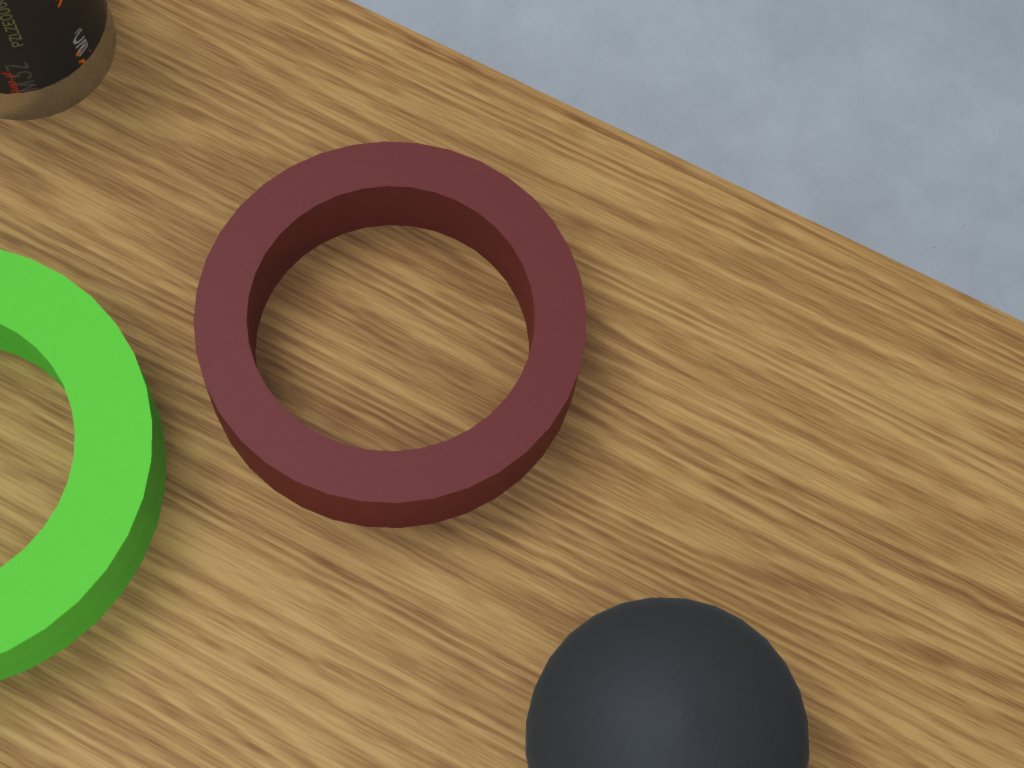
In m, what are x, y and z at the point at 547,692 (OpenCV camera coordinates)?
(0.008, 0.071, 0.364)

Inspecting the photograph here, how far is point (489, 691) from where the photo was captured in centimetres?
41.0

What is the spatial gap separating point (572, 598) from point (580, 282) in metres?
0.084

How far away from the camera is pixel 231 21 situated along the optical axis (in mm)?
477

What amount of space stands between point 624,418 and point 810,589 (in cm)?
6.8

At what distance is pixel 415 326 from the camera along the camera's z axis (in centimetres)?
44.5

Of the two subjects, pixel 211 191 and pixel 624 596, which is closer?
pixel 624 596

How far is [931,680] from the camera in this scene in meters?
0.418

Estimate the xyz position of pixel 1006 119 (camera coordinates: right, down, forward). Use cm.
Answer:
(26.4, -14.1, 84.9)

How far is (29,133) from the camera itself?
1.509 ft

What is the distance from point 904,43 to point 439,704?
1.886ft

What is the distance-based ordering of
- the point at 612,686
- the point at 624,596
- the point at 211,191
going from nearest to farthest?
the point at 612,686 → the point at 624,596 → the point at 211,191

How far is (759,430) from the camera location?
0.440 m

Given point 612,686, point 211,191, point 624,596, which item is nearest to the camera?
point 612,686

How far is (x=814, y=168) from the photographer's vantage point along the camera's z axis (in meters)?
0.832

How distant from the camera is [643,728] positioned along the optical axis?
0.344m

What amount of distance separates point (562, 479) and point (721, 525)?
4.5 cm

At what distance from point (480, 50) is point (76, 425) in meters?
0.489

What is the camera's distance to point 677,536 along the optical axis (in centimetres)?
42.8

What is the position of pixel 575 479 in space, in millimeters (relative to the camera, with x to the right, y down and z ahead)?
(17, 26, 432)

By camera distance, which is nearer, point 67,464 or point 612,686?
point 612,686

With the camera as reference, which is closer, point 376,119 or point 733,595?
point 733,595

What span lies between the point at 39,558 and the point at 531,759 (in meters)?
0.131
